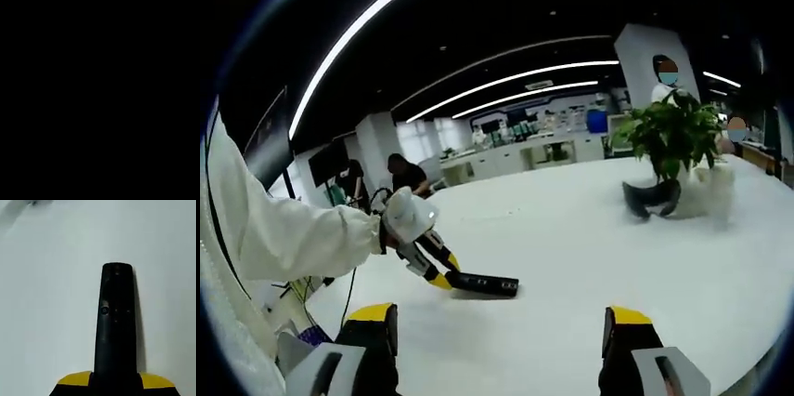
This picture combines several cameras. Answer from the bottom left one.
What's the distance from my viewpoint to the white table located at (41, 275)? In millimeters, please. I'd say 218 mm.
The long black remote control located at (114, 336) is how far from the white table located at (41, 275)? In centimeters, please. Looks like 15.9 cm.
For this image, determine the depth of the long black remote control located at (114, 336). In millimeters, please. Looks like 120 mm.
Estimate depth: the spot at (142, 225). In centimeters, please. The depth is 21.3 cm.
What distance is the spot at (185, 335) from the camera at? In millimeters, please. About 139 mm.
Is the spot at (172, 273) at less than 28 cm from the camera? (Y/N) Y
